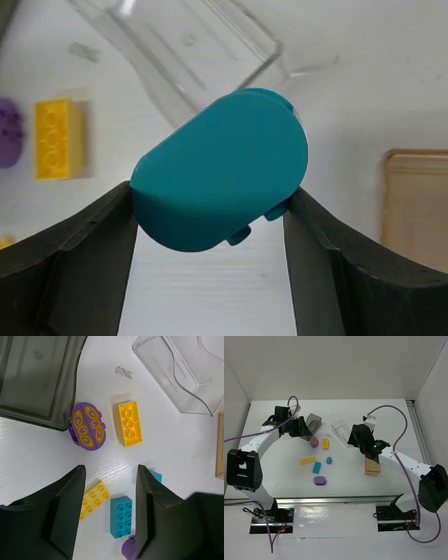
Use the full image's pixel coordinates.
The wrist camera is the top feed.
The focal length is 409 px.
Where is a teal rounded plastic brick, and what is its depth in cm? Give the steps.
Location: (222, 167)
Endpoints: (142, 229), (300, 123)
Span in pixels = √((300 - 142)² + (229 - 123)²) = 190 px
Actual span ≈ 6.2 cm
Distance = focal length × actual span / span in pixels = 409 × 6.2 / 190 = 13.3 cm
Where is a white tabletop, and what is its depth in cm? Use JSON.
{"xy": [424, 51], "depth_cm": 27.1}
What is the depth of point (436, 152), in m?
0.263
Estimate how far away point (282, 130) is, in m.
0.126
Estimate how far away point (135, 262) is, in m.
0.310
